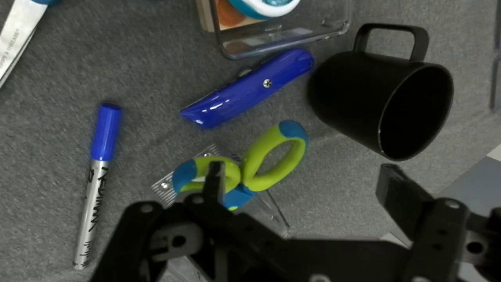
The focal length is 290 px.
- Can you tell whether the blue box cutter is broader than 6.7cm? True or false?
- False
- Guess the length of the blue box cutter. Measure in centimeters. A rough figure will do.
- 13cm
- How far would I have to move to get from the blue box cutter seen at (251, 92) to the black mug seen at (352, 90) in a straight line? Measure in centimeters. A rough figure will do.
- 9cm
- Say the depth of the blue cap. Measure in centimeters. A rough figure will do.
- 23cm
